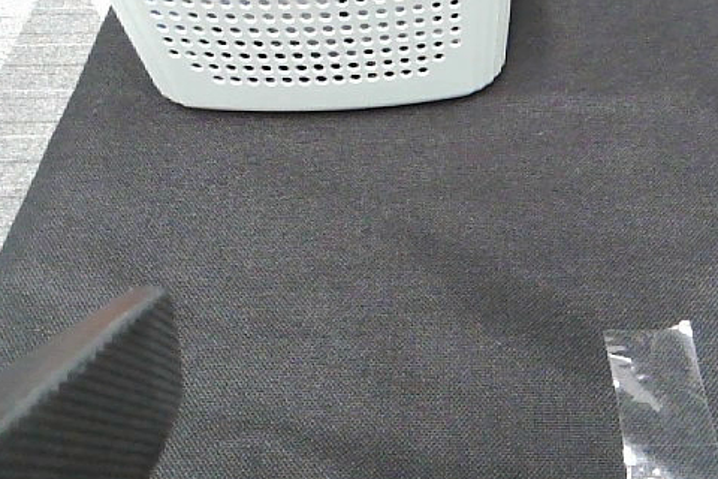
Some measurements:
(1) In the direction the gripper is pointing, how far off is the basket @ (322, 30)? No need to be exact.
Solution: 307 mm
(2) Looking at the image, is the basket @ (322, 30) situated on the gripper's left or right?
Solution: left
